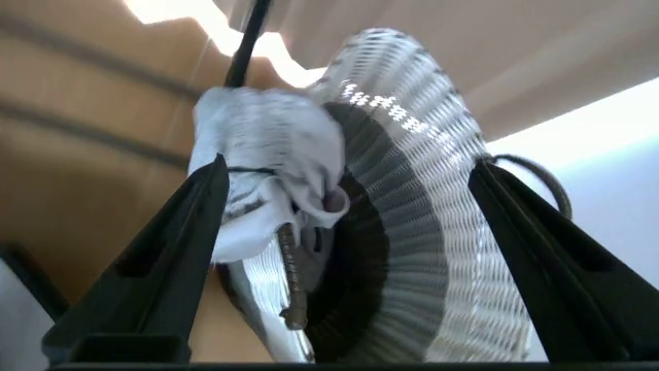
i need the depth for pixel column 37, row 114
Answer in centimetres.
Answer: 58.7 centimeters
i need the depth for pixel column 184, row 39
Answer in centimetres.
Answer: 71.3 centimeters
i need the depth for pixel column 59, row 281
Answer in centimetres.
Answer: 57.0 centimeters
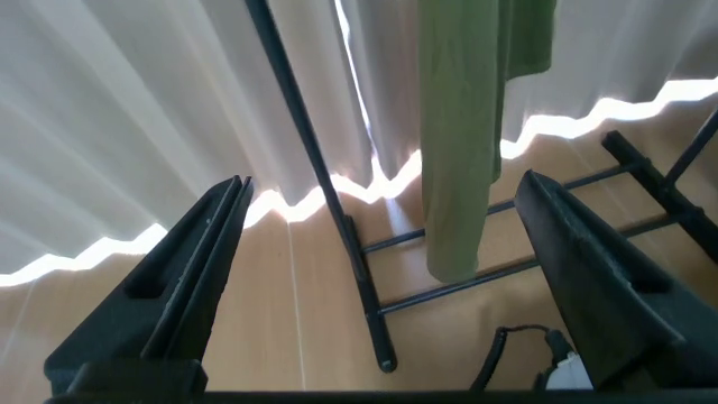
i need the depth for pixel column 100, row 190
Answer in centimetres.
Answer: 91.2 centimeters
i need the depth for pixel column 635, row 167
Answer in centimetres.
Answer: 91.7 centimeters
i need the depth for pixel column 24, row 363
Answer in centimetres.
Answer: 100.8 centimeters
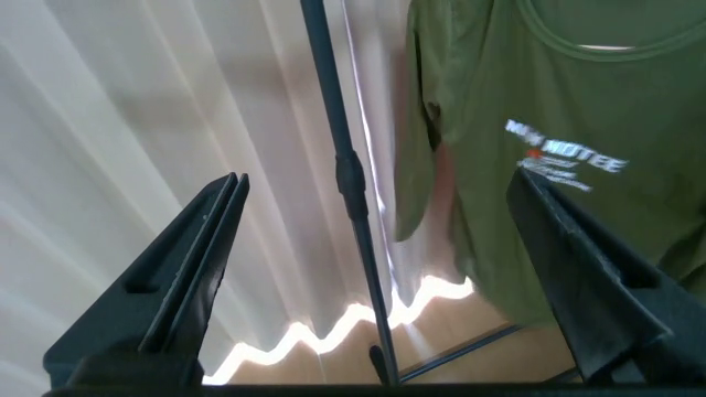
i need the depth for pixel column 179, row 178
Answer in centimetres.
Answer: 68.5 centimeters
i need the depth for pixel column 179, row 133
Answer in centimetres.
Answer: 64.7 centimeters
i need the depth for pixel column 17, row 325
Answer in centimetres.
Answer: 80.1 centimeters
